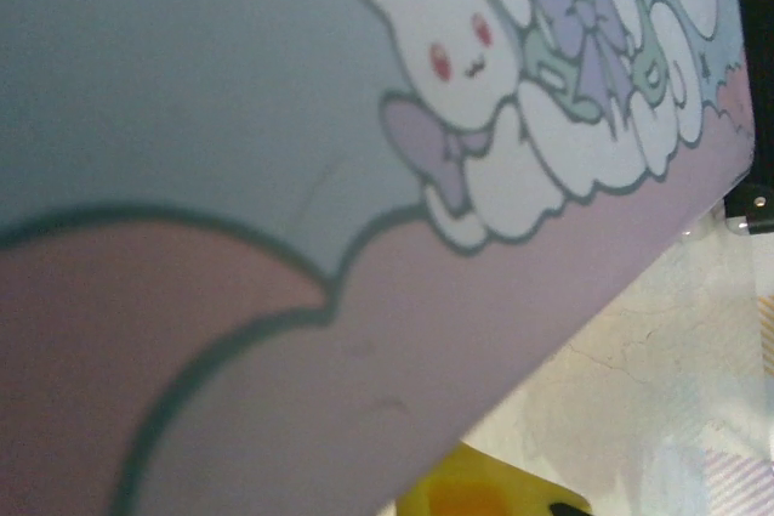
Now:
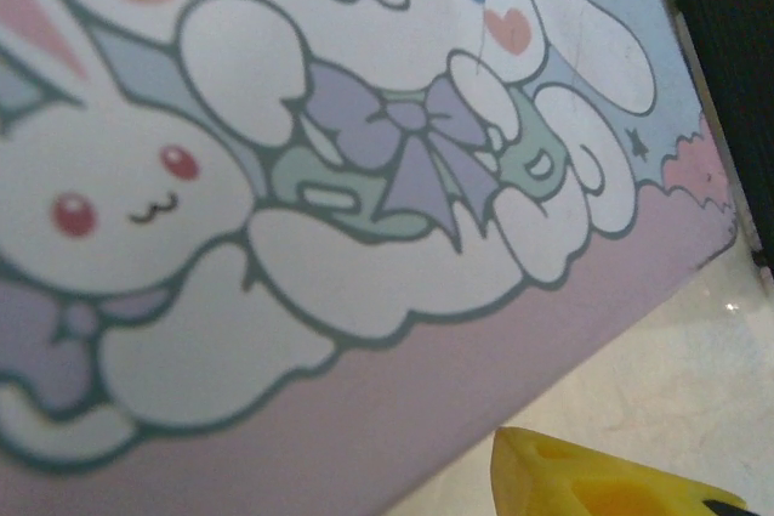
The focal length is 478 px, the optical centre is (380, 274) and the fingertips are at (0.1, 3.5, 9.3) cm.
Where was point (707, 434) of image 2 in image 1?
[652, 331]
